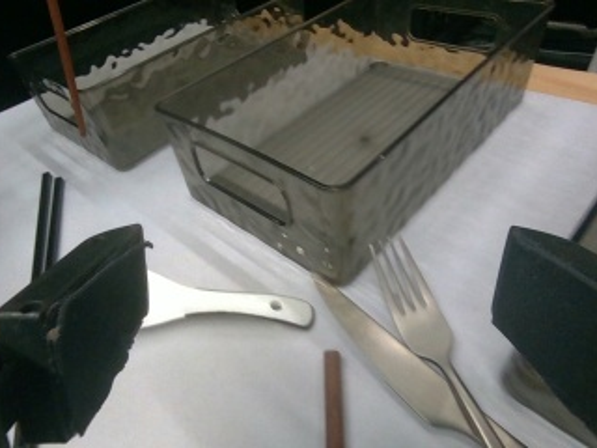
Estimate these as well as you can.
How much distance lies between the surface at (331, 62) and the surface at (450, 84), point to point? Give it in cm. Approx. 11.1 cm
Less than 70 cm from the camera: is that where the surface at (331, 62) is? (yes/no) Yes
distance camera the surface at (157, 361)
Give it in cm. Approx. 21.2 cm
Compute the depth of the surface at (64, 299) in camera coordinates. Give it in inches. Approx. 2.4 in
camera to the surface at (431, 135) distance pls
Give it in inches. Approx. 9.1 in
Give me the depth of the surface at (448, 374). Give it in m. Approx. 0.188 m
